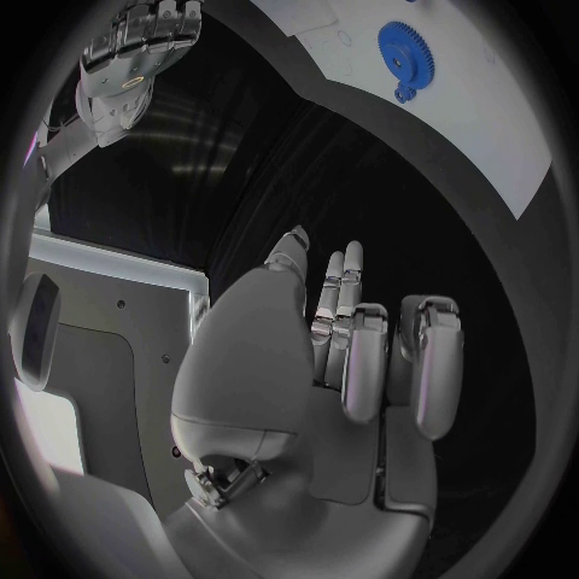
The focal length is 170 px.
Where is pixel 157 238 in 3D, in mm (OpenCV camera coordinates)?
(-1358, -424, 1295)

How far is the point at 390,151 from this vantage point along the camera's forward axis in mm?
389

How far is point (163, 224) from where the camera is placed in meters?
1.197

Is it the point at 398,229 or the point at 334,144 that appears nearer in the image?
the point at 398,229

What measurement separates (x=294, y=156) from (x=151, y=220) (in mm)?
1374

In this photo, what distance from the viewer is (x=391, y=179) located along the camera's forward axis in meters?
0.365

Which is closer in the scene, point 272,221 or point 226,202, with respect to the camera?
point 272,221

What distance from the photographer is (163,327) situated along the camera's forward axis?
127.0cm

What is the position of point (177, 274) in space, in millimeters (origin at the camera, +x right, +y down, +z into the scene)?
(-1248, -141, 1540)

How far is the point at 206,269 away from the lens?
1677 millimetres

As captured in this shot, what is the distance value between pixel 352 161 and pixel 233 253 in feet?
3.032

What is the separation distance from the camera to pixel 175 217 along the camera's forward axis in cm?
117.0

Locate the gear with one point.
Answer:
(404, 50)

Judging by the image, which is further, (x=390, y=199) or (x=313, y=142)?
(x=313, y=142)

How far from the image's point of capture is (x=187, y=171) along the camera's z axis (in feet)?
2.970

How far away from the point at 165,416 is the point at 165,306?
0.840 m

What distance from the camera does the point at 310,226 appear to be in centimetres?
60.1

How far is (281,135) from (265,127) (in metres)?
0.104
